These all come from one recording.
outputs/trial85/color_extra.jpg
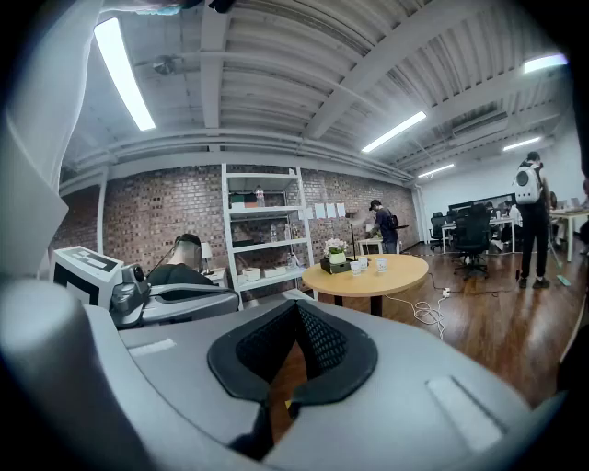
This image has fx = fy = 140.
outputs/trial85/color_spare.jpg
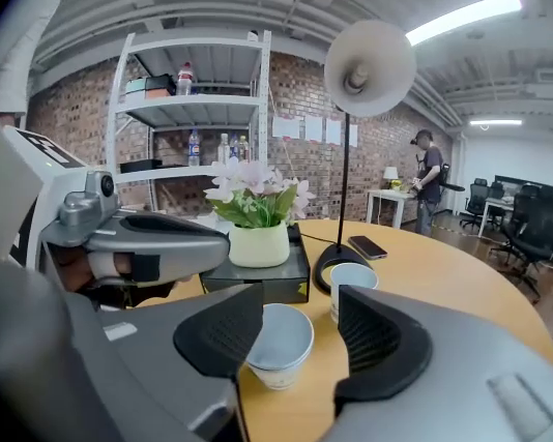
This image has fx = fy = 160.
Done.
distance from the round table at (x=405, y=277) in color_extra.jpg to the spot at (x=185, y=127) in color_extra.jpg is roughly 2.93 m
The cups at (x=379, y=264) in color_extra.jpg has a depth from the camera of 0.82 m.
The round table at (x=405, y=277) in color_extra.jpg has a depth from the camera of 0.64 m.
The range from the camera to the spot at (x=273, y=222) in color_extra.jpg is 2.18 m.
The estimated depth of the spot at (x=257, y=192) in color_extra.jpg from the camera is 1.63 m.
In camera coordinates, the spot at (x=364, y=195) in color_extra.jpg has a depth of 3.22 m.
